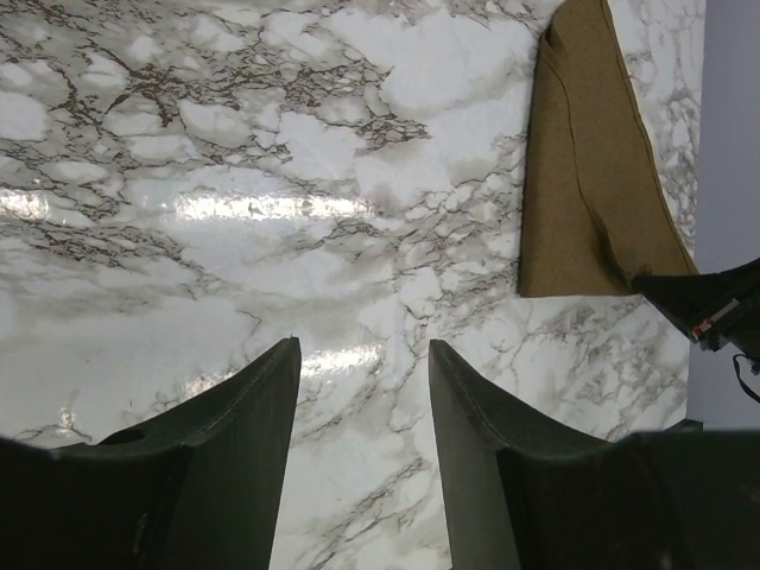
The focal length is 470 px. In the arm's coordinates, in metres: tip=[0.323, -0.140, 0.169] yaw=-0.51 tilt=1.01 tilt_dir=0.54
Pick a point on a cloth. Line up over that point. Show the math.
Cloth: at (597, 222)
Spot straight below the gripper: (211, 313)
Gap right in the picture ≈ 0.420 m
Gap up in the picture ≈ 0.075 m
Picture right, in the arm's axes = (cos(yaw), sin(yaw)) = (cos(-0.51), sin(-0.51)) = (0.873, -0.488)
Picture up, in the arm's axes = (-sin(yaw), cos(yaw)) = (0.488, 0.873)
Move = gap right × picture right + gap up × picture up = 0.420 × (0.873, -0.488) + 0.075 × (0.488, 0.873) = (0.403, -0.139) m
Target = tip + move = (0.323, -0.140) + (0.403, -0.139) = (0.726, -0.279) m
Distance to move = √(0.403² + (-0.139)²) = 0.426 m
Lined up before the move (within 0.02 m)? 0.426 ≥ 0.02, so no
